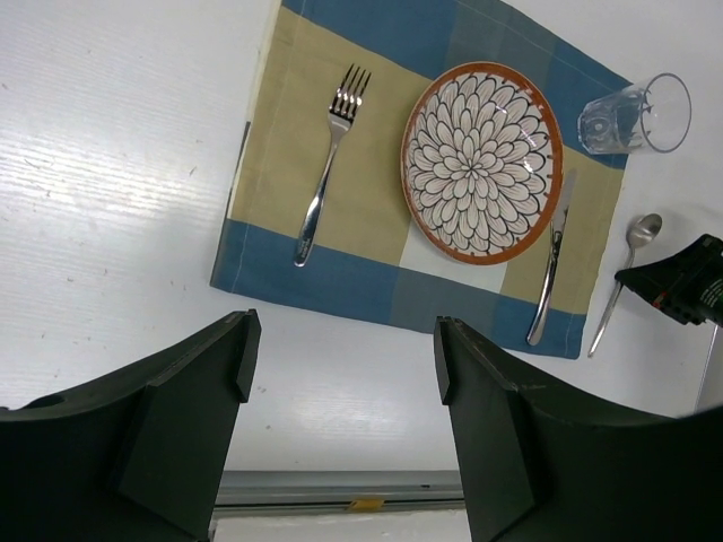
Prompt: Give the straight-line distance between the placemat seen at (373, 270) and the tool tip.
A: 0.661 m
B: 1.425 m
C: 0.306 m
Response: C: 0.306 m

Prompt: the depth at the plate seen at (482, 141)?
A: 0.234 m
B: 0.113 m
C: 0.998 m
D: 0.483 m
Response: D: 0.483 m

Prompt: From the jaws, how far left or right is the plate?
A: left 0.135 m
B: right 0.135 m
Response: B: right 0.135 m

